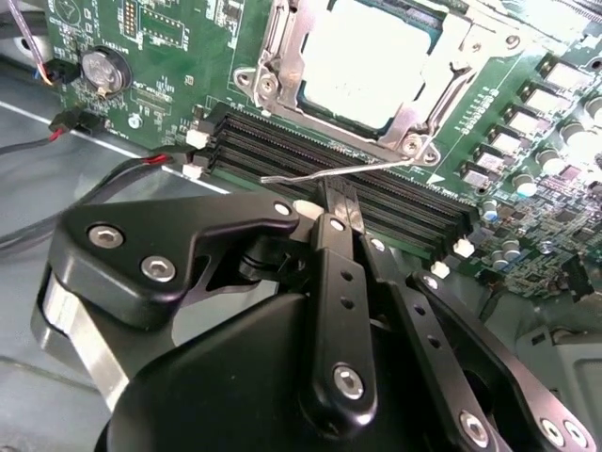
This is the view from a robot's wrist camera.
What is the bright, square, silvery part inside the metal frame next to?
The row of long black memory slots
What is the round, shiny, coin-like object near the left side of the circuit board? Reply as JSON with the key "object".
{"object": "coin cell battery"}
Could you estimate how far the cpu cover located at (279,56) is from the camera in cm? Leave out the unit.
15.2
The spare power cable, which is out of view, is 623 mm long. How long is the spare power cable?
623 mm
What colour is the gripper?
Mostly black
